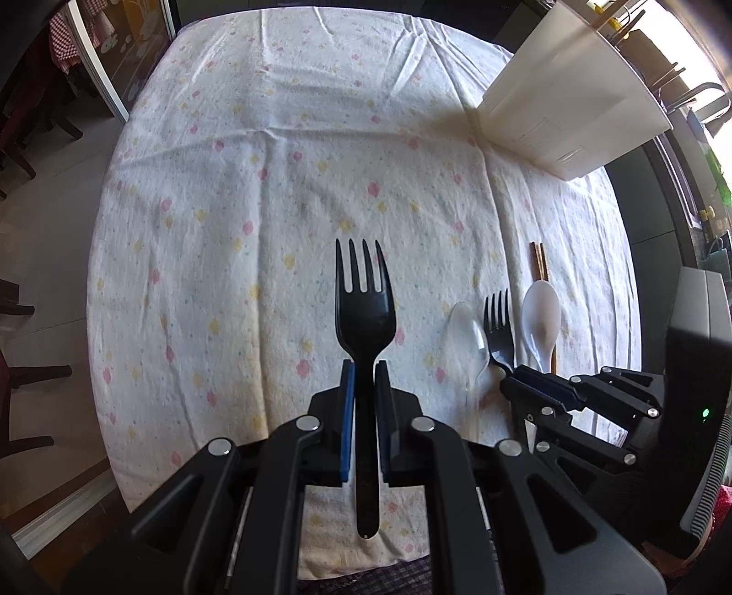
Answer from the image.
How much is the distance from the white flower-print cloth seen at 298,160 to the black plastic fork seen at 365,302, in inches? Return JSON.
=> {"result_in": 4.7}
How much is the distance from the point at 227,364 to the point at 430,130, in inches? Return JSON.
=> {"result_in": 9.0}
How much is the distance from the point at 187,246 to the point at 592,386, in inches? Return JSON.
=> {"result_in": 10.6}
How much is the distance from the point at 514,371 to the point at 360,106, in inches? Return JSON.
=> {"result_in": 9.2}
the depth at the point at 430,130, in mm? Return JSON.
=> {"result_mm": 198}
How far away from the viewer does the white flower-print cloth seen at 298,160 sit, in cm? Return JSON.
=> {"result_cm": 17.1}
